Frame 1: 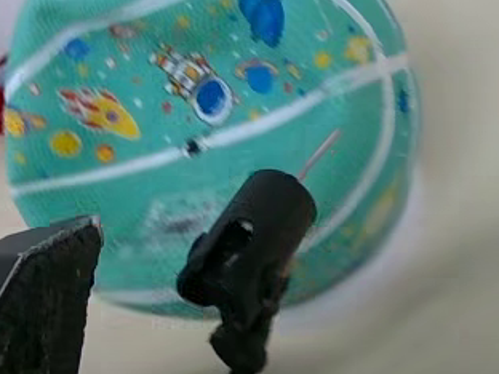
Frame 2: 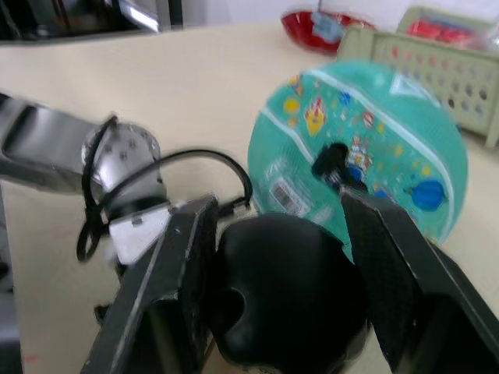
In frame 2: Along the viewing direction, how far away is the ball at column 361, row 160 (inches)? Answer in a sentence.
The depth of the ball at column 361, row 160 is 8.8 in.

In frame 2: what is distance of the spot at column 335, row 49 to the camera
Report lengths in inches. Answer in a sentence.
The range from the camera to the spot at column 335, row 49 is 25.7 in.

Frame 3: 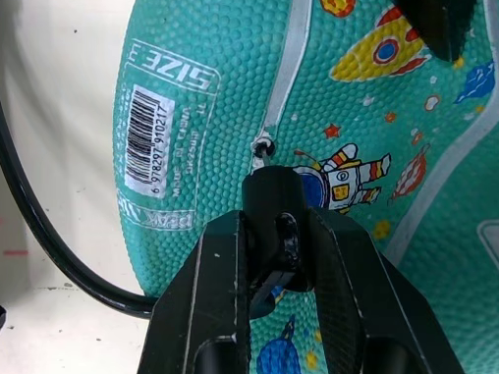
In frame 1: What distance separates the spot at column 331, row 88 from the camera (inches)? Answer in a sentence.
From the lens, the spot at column 331, row 88 is about 7.9 in away.

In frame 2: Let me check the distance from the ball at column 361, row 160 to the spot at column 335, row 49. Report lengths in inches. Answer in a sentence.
Going straight from the ball at column 361, row 160 to the spot at column 335, row 49 covers 20.4 in.

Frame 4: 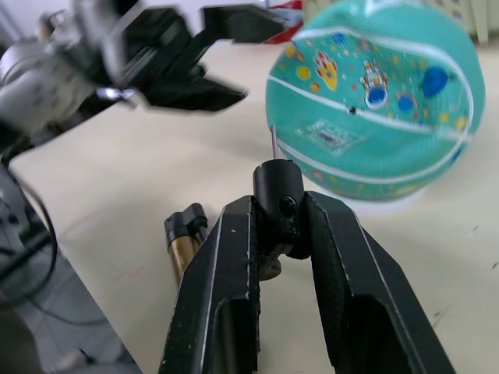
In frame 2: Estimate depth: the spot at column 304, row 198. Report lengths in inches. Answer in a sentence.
In camera coordinates, the spot at column 304, row 198 has a depth of 8.8 in.

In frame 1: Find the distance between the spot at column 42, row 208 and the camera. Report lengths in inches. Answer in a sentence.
The distance between the lens and the spot at column 42, row 208 is 10.4 in.

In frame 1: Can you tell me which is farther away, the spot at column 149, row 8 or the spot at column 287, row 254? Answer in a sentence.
Of the spot at column 149, row 8 and the spot at column 287, row 254, the one sitting further away is the spot at column 149, row 8.

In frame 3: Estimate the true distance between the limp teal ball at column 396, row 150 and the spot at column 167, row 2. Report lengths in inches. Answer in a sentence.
A straight line from the limp teal ball at column 396, row 150 to the spot at column 167, row 2 would be 3.0 in long.

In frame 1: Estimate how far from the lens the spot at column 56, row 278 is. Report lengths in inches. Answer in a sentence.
The estimated depth of the spot at column 56, row 278 from the camera is 3.2 in.

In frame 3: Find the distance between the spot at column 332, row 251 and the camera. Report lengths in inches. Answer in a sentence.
The distance between the lens and the spot at column 332, row 251 is 3.2 in.

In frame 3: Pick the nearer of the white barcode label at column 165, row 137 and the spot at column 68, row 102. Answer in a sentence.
For the white barcode label at column 165, row 137 versus the spot at column 68, row 102, closer to the camera is the white barcode label at column 165, row 137.

